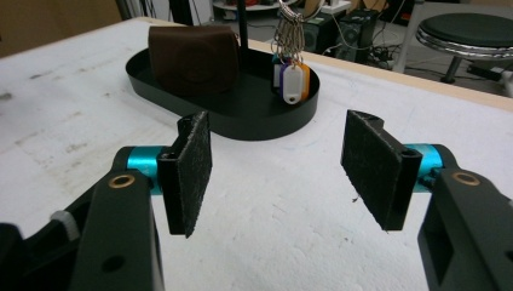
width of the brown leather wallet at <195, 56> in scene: 10.9cm
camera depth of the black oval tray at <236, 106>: 33.6cm
